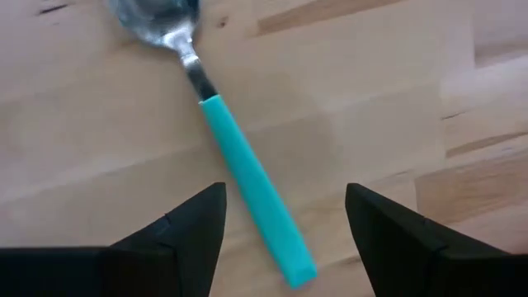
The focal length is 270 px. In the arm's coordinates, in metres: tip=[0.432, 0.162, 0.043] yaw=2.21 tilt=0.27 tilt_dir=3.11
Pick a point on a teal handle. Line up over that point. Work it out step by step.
Teal handle: at (256, 190)
Going straight down, the gripper lands at: (272, 175)
Gap right in the picture ≈ -0.010 m
Gap up in the picture ≈ -0.005 m
Picture right, in the arm's axes = (cos(yaw), sin(yaw)) = (cos(2.21), sin(2.21)) = (-0.597, 0.803)
Picture up, in the arm's axes = (-sin(yaw), cos(yaw)) = (-0.803, -0.597)
Move = gap right × picture right + gap up × picture up = -0.010 × (-0.597, 0.803) + (-0.005) × (-0.803, -0.597) = (0.010, -0.005) m
New position = tip + move = (0.432, 0.162) + (0.010, -0.005) = (0.442, 0.157) m
Distance to move = √(0.010² + (-0.005)²) = 0.011 m
Lined up before the move (within 0.02 m)? 0.011 < 0.02, so yes
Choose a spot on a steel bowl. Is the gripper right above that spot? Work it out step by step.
Steel bowl: at (157, 16)
Going straight down, the gripper lands at: (272, 175)
Gap right in the picture ≈ -0.055 m
Gap up in the picture ≈ 0.078 m
Picture right, in the arm's axes = (cos(yaw), sin(yaw)) = (cos(2.21), sin(2.21)) = (-0.597, 0.803)
Picture up, in the arm's axes = (-sin(yaw), cos(yaw)) = (-0.803, -0.597)
Move = gap right × picture right + gap up × picture up = -0.055 × (-0.597, 0.803) + 0.078 × (-0.803, -0.597) = (-0.030, -0.091) m
New position = tip + move = (0.432, 0.162) + (-0.030, -0.091) = (0.402, 0.071) m
Distance to move = √((-0.030)² + (-0.091)²) = 0.096 m
Lined up (within 0.02 m)? 0.096 ≥ 0.02, so no
